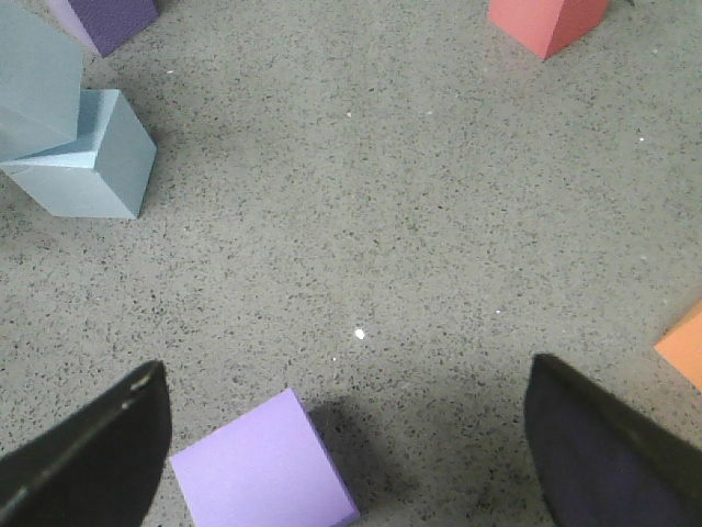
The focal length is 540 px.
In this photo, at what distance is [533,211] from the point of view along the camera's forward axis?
352 mm

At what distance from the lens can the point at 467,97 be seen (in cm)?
39.9

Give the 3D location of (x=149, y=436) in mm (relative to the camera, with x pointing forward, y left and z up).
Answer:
(104, 38, -35)

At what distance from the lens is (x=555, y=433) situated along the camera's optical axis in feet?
0.34

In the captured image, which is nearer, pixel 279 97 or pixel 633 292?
pixel 633 292

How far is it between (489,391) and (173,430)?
0.18 m

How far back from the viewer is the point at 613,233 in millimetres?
341

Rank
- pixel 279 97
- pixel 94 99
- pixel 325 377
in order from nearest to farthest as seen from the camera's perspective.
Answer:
pixel 325 377, pixel 94 99, pixel 279 97

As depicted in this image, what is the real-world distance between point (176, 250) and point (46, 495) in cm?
29.5

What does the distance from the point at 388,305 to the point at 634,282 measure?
5.79 inches

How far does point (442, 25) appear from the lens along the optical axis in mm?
434

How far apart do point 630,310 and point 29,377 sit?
1.167 ft

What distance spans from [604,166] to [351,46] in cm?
21.0

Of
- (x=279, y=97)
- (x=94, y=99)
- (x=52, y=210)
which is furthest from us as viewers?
(x=279, y=97)

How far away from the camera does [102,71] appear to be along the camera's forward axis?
43.4 cm

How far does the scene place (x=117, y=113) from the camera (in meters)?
0.34

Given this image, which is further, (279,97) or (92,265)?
(279,97)

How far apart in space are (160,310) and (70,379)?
63mm

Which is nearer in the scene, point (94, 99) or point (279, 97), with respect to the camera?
point (94, 99)

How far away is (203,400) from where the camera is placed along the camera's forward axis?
309 millimetres

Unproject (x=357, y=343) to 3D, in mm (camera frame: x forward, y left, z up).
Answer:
(319, -6, -54)

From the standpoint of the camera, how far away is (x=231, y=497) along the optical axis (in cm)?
23.0

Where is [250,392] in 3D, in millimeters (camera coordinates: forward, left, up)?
(309, 55, -81)
